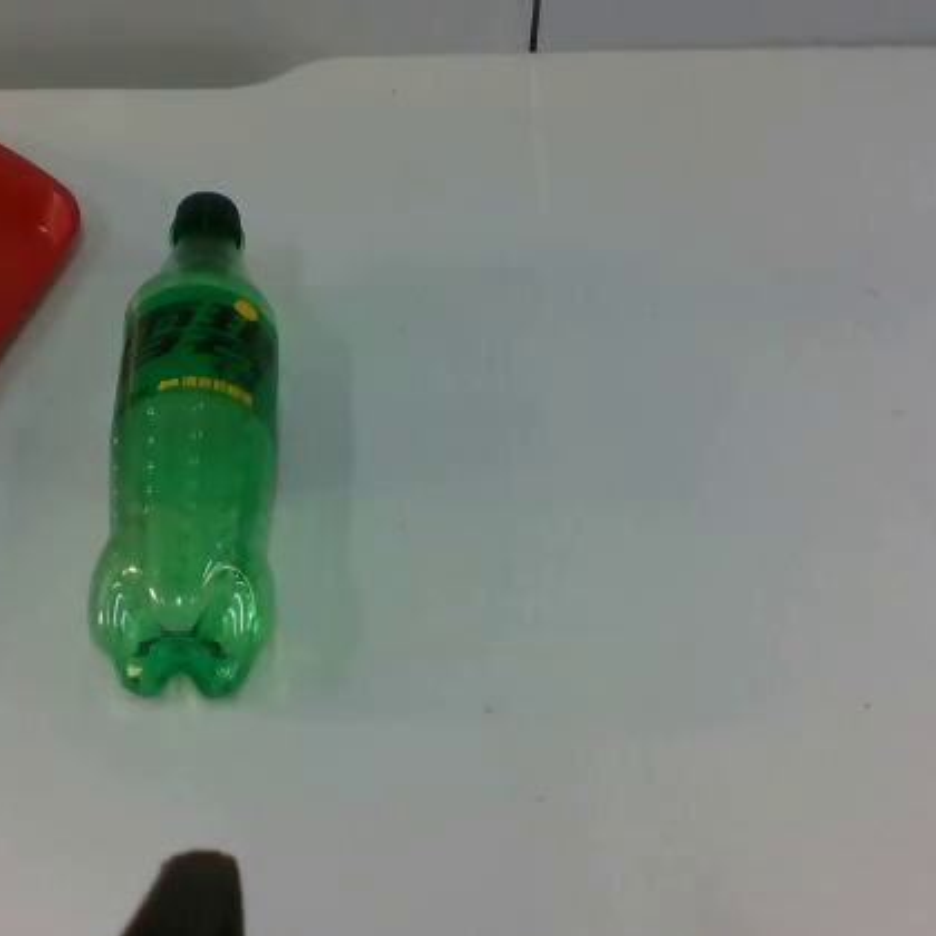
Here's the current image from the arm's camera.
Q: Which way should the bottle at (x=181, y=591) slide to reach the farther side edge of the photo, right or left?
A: right
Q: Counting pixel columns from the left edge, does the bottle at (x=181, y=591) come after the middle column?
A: no
